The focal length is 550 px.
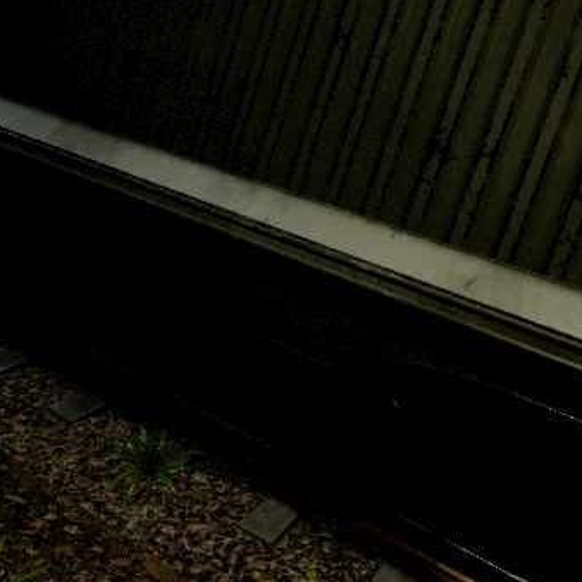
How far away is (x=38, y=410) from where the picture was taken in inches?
149

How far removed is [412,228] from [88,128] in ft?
8.80

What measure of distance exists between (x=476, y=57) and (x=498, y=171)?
25.8 inches

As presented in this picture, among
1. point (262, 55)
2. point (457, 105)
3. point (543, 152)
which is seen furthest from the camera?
point (262, 55)

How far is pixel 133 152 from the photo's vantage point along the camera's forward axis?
4.15m

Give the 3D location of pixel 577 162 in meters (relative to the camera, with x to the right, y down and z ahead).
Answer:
(1.51, -0.68, 2.69)

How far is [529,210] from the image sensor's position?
9.15 ft

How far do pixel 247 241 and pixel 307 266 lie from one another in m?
0.45

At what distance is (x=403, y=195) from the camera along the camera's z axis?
3197 millimetres

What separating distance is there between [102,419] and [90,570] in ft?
4.54

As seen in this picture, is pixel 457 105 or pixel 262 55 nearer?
pixel 457 105

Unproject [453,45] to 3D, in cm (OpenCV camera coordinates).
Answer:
(95, -141, 307)

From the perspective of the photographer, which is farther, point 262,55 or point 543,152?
point 262,55

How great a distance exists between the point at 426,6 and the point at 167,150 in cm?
198

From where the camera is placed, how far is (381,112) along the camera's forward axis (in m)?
3.29

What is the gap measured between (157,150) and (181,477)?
222 cm

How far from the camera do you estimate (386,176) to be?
10.6 feet

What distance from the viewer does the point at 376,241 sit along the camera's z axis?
3.13m

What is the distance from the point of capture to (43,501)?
2983mm

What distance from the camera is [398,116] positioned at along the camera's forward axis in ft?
10.5

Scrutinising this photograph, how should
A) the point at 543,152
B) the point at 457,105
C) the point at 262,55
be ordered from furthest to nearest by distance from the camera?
the point at 262,55
the point at 457,105
the point at 543,152

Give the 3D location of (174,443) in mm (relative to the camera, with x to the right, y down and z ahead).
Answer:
(-690, 950, 3598)
